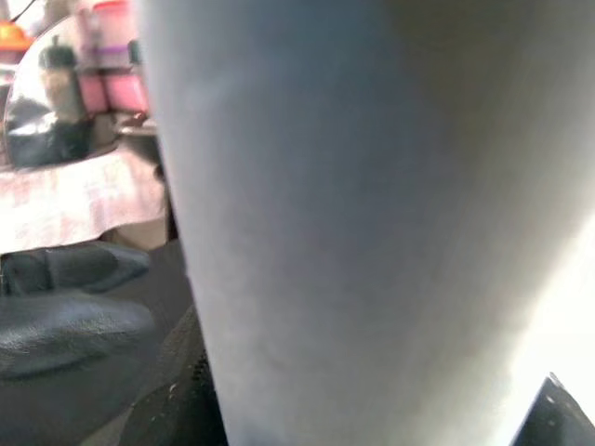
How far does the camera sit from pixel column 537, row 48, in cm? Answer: 4.0 cm
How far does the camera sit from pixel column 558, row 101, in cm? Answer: 4.3 cm
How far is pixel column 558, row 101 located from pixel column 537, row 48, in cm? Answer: 0.7 cm
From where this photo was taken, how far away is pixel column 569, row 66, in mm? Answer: 41 mm
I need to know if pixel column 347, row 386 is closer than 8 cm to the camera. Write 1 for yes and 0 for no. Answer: 1
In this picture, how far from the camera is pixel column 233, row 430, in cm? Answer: 6.5 cm
